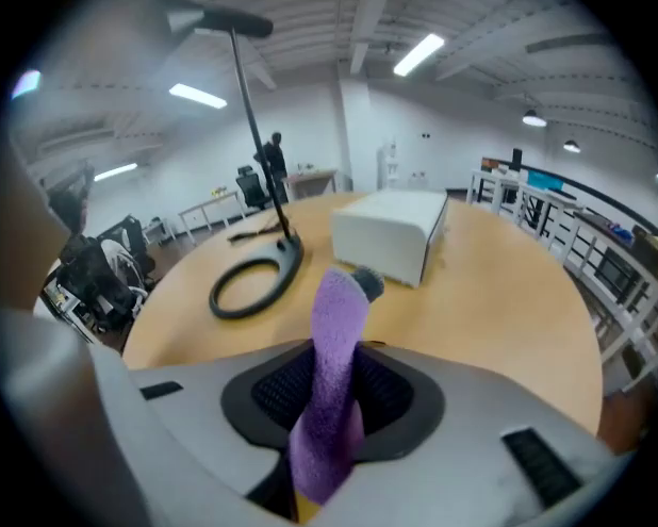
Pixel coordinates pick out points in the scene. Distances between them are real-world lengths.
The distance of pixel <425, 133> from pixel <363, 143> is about 1.49 meters.
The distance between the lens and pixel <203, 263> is 0.36 meters.
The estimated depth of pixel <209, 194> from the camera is 3.47 meters.
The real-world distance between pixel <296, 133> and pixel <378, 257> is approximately 3.81 meters.
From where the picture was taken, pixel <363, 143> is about 2.76 meters away.
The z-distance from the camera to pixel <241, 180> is 2.87 meters.
